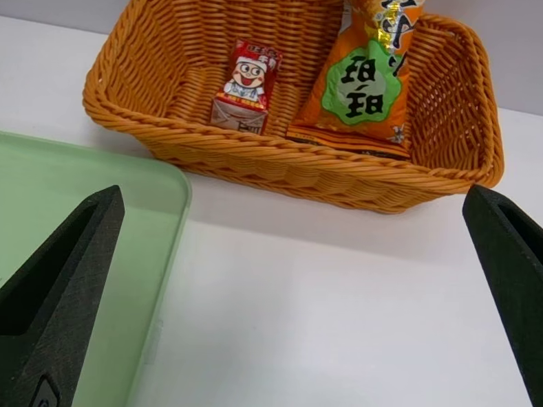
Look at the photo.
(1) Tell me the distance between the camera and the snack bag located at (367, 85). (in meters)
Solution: approximately 0.355 m
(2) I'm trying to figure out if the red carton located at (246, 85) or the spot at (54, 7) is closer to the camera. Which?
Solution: the red carton located at (246, 85)
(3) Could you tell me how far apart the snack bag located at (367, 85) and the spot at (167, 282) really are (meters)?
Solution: approximately 0.215 m
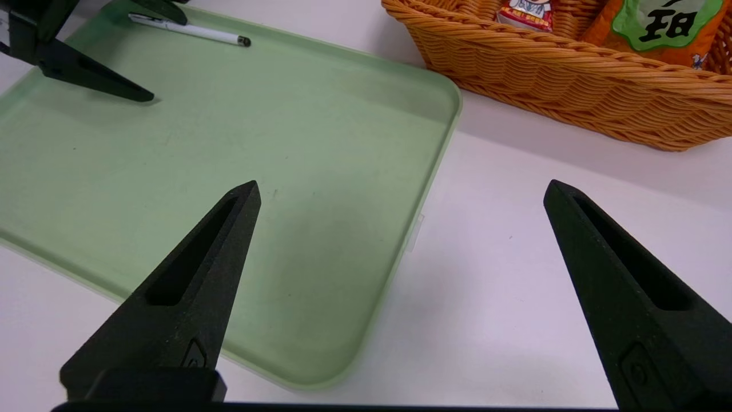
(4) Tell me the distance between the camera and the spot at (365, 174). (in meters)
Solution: approximately 0.291 m
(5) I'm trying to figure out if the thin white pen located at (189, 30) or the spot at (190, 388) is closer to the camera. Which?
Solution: the spot at (190, 388)
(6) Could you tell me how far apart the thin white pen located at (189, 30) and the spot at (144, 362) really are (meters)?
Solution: approximately 0.402 m
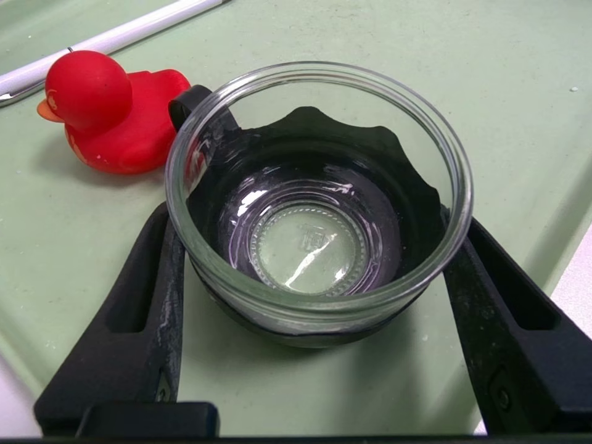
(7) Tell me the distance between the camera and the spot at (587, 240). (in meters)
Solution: approximately 0.150 m
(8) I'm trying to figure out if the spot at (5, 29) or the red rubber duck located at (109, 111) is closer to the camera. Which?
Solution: the red rubber duck located at (109, 111)
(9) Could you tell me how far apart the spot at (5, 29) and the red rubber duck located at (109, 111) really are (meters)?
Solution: approximately 0.121 m
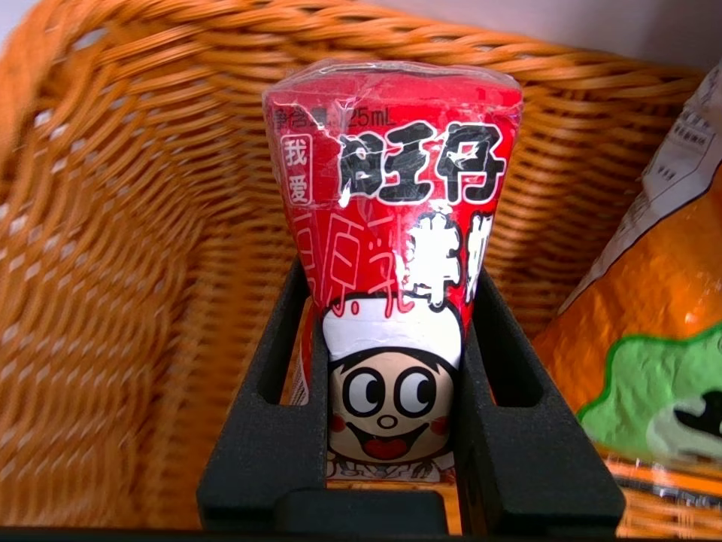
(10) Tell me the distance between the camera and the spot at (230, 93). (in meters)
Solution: approximately 0.148 m
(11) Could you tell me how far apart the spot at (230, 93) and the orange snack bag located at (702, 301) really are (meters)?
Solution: approximately 0.140 m
